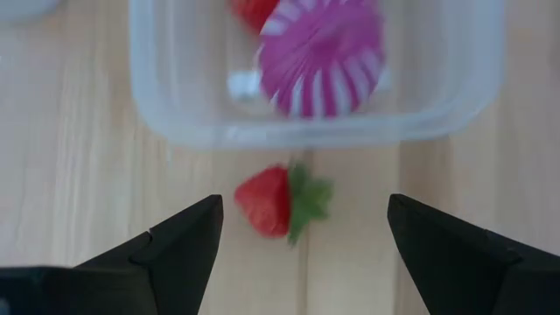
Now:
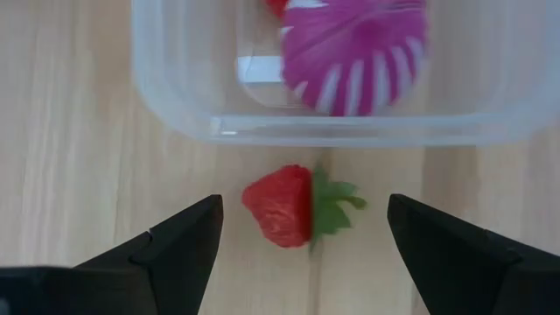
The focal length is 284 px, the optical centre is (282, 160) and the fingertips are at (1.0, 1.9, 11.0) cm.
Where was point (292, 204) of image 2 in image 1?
[274, 199]
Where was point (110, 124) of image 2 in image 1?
[124, 134]
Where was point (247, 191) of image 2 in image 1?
[237, 190]
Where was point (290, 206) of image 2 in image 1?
[273, 202]
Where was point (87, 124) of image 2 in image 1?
[104, 134]
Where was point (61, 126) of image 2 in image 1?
[84, 136]
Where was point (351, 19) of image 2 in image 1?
[310, 37]
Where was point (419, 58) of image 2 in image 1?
[376, 66]
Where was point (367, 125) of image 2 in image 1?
[338, 127]
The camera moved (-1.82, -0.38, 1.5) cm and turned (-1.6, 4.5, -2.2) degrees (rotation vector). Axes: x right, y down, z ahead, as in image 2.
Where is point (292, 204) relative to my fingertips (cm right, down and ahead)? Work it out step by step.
Match in image 1: (274, 199)
Lens distortion: small
Corrected for the turn = (274, 199) rotated by (1.6, -4.5, 2.2) degrees = (250, 190)
Disparity in x = 250 - 292 = -42 px
Pixels from centre = 250 - 282 = -32 px
Depth = (focal length * move right - pixels from centre * move ahead) / disparity = (284 * (-1.82) - (-32) * 1.5) / (-42) = (-516.88 - (-48)) / (-42) = -468.88 / (-42) = 11.2 cm
Right of the camera = (x - centre x) * depth / focal length = (292 - 282) * 11.2 / 284 = 0.4 cm
Down from the camera = (y - centre y) * depth / focal length = (204 - 160) * 11.2 / 284 = 1.7 cm
From the fingertips = (right, down, depth) - fingertips = (0.4, 1.7, 11.2) - (1.0, 1.9, 11.0) = (-0.6, -0.2, 0.2) cm
Is that point where the fingertips would close? yes
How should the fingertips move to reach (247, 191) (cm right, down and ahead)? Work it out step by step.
Match in image 1: (237, 190)
Lens distortion: small
Corrected for the turn = (237, 190) rotated by (1.6, -4.5, 2.2) degrees = (213, 180)
Disparity in x = 213 - 247 = -34 px
Pixels from centre = 213 - 282 = -69 px
Depth = (focal length * move right - pixels from centre * move ahead) / disparity = (284 * (-1.82) - (-69) * 1.5) / (-34) = (-516.88 - (-103.5)) / (-34) = -413.38 / (-34) = 12.2 cm
Right of the camera = (x - centre x) * depth / focal length = (247 - 282) * 12.2 / 284 = -1.5 cm
Down from the camera = (y - centre y) * depth / focal length = (191 - 160) * 12.2 / 284 = 1.3 cm
From the fingertips = (right, down, depth) - fingertips = (-1.5, 1.3, 12.2) - (1.0, 1.9, 11.0) = (-2.5, -0.6, 1.2) cm
Is that point where the fingertips would close? maybe
